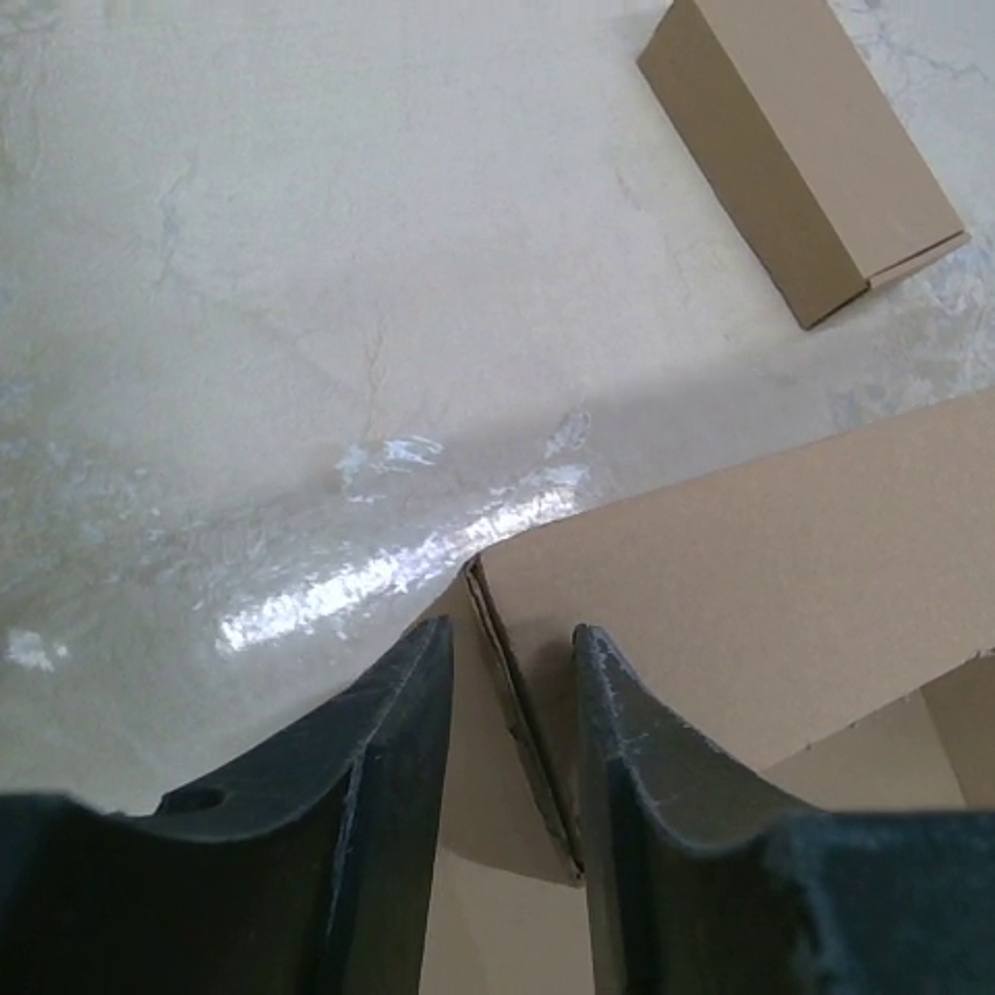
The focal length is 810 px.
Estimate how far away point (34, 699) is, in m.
0.27
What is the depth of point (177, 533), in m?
0.30
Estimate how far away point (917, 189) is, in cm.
43.0
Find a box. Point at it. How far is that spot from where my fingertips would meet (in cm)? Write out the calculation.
Where the fingertips would meet: at (509, 637), depth ≈ 14.8 cm
Box: at (797, 139), depth ≈ 40.4 cm
Forward = object depth − fingertip depth = 40.4 − 14.8 = 25.6 cm
Right of the fingertips ≈ 13.0 cm
Down from the fingertips ≈ -20.8 cm
Straight-line distance = √(forward² + right² + down²) = √(25.6² + 13.0² + (-20.8)²) = 35.5 cm
